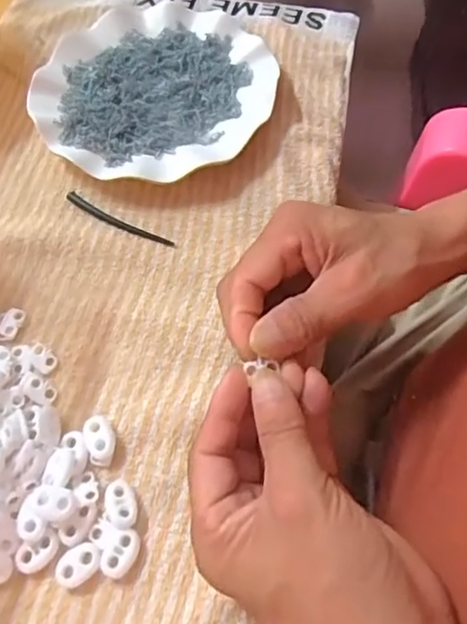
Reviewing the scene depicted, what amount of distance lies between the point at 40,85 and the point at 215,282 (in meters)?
0.211

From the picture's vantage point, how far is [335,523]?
0.252 meters

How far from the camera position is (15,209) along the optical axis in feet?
1.288

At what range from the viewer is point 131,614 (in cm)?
30.6

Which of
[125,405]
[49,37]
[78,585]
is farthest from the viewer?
[49,37]

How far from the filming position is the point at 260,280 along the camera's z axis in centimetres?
30.1

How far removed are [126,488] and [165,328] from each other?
0.291 ft

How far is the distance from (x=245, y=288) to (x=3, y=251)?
180 mm

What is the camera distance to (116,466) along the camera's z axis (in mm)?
333

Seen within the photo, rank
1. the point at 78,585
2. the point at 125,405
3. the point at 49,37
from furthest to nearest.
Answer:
the point at 49,37
the point at 125,405
the point at 78,585

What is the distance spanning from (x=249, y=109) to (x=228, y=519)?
278mm

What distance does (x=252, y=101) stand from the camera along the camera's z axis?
41.9 centimetres

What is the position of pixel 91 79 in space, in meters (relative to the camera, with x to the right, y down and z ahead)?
(-0.110, -0.180, 0.417)

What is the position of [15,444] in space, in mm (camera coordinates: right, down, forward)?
(-118, 68, 325)

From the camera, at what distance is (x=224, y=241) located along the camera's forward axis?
38.7 centimetres

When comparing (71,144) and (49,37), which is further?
(49,37)

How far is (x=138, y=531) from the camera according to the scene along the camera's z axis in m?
0.319

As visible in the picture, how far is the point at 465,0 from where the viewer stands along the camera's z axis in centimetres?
104.6

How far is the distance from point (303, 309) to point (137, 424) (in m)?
0.117

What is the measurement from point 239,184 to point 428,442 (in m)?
0.194

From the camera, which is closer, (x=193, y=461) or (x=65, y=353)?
(x=193, y=461)

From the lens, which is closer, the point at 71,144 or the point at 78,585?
the point at 78,585

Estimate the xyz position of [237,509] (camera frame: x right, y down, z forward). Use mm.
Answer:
(1, 83, 280)
